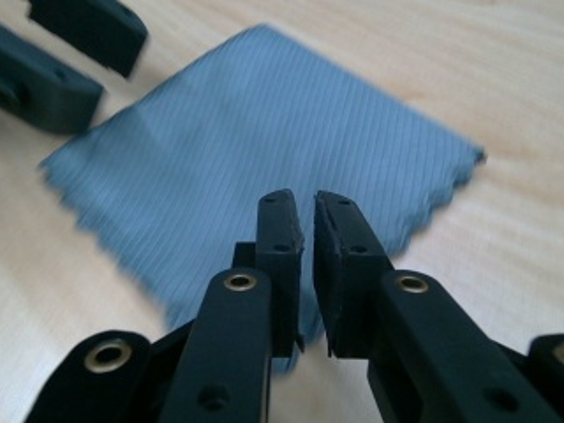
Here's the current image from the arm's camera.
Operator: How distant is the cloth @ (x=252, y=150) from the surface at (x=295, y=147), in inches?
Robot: My estimate is 0.7 in.
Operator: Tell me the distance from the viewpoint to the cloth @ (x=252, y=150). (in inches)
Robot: 6.1 in, roughly.
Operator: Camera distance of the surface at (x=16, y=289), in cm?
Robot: Roughly 12.6 cm from the viewpoint.
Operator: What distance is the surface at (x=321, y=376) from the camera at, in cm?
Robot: Looks like 11.0 cm.
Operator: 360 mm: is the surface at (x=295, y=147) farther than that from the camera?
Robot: No.
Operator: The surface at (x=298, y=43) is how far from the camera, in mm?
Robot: About 196 mm.
